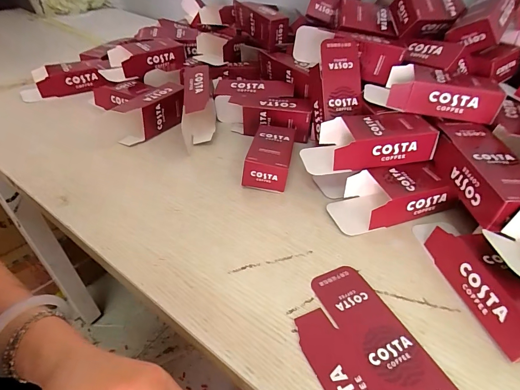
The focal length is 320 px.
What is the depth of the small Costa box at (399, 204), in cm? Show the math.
Opposite edges: (329, 216), (450, 183)
Real size ≈ 15.3 cm
Apparent size = √((450 - 329)² + (216 - 183)²) = 125 px
Depth = focal length × real size / apparent size = 320 × 15.3 / 125 = 39.2 cm
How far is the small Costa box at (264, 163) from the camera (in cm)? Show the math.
Opposite edges: (275, 126), (262, 189)
Real size ≈ 9.1 cm
Apparent size = √((275 - 262)² + (189 - 126)²) = 64 px
Depth = focal length × real size / apparent size = 320 × 9.1 / 64 = 45.5 cm
